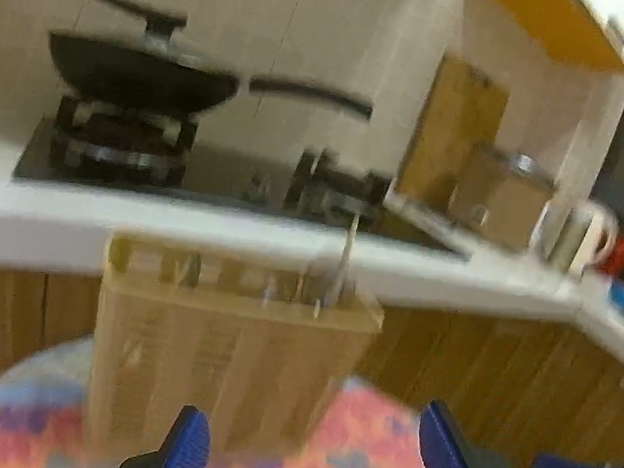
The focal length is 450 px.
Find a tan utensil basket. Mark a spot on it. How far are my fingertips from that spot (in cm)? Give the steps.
Where the fingertips would meet: pixel (315, 419), depth ~ 13.1 cm
Tan utensil basket: pixel (207, 330), depth ~ 25.7 cm
Ahead = object depth - fingertip depth = 25.7 - 13.1 = 12.6 cm
Right of the fingertips ~ -6.3 cm
Down from the fingertips ~ -1.8 cm
Distance = sqrt(ahead**2 + right**2 + down**2) = sqrt(12.6**2 + (-6.3)**2 + (-1.8)**2) = 14.2 cm
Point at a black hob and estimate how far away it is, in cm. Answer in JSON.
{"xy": [257, 187], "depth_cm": 58.4}
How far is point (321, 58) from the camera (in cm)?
96.8
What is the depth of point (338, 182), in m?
0.820
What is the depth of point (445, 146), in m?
1.244
